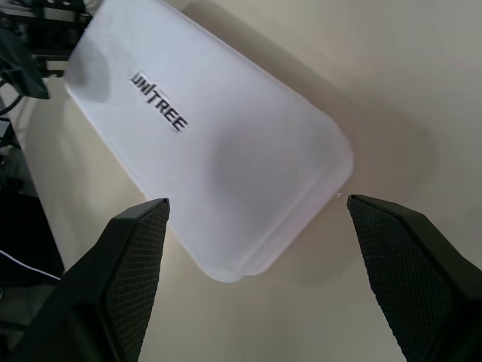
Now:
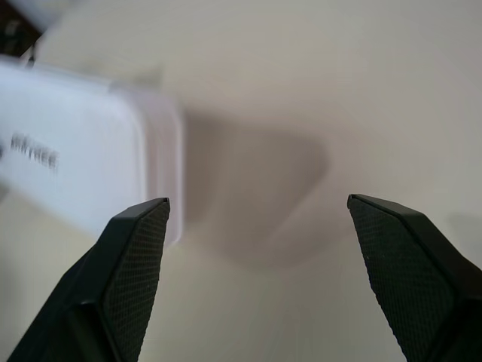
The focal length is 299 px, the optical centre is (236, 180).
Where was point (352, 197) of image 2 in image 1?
on the gripper
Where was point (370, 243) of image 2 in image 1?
on the gripper
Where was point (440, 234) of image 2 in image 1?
on the gripper
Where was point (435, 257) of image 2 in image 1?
on the gripper
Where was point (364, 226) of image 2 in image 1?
on the gripper
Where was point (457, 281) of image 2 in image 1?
on the gripper
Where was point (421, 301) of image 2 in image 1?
on the gripper
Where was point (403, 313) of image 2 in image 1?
on the gripper
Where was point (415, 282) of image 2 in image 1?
on the gripper
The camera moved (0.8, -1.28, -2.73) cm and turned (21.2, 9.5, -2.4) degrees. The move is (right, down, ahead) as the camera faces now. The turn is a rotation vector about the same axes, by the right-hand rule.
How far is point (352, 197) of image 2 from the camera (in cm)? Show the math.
In image 1: it moves with the camera, so can't triangulate
Depth ≈ 10.2 cm
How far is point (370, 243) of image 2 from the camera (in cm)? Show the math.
In image 1: it moves with the camera, so can't triangulate
Depth ≈ 8.7 cm
